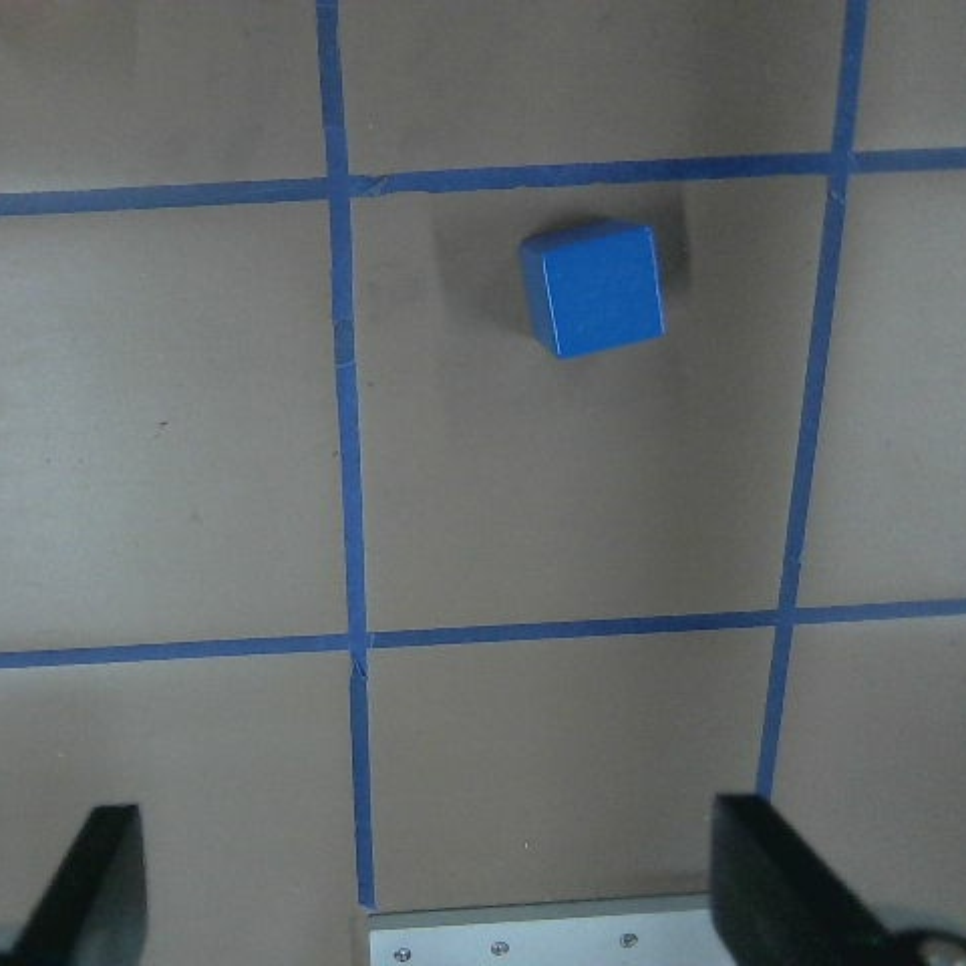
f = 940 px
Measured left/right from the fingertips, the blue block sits 0.091 meters right.
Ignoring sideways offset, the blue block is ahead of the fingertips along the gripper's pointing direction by 0.260 meters.
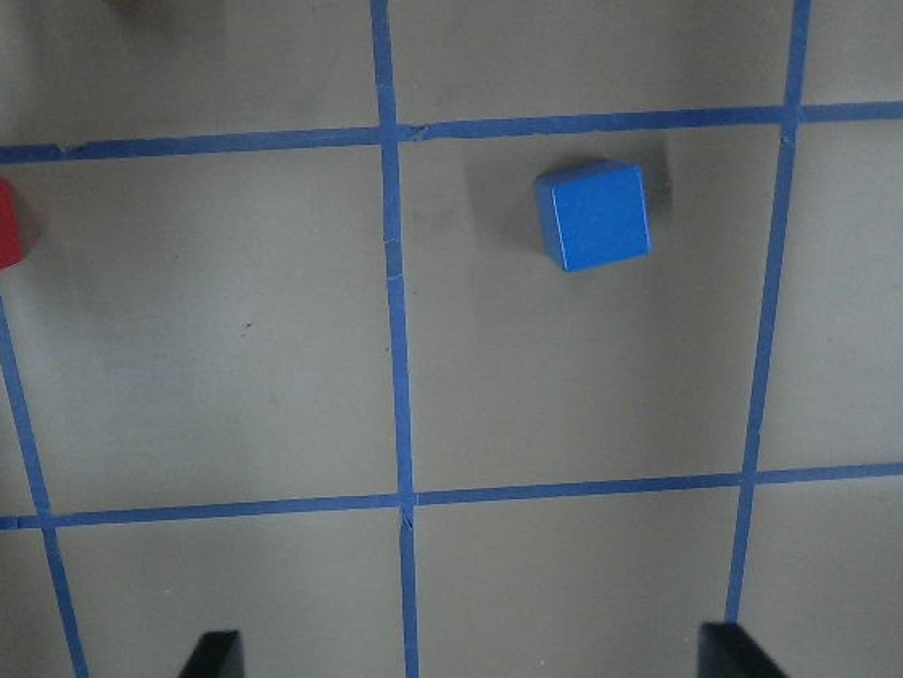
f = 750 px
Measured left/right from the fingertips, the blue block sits 0.085 meters right.
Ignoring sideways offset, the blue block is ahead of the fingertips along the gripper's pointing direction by 0.258 meters.
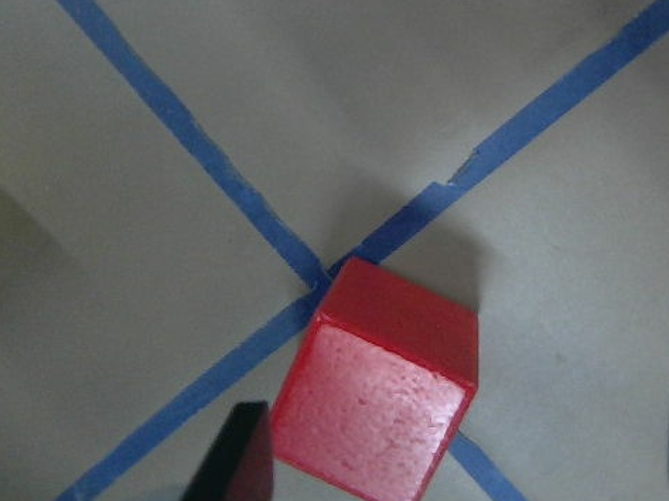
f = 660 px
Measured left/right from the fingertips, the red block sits 0.023 meters left.
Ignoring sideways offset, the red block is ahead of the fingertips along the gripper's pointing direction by 0.021 meters.
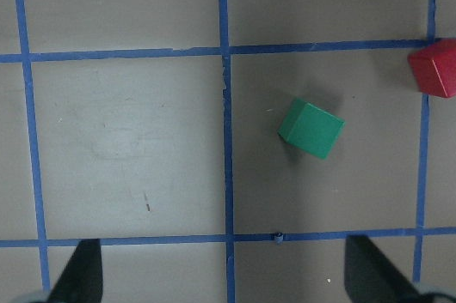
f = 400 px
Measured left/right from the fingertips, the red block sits 0.249 meters right.
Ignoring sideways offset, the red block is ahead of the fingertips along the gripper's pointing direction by 0.275 meters.
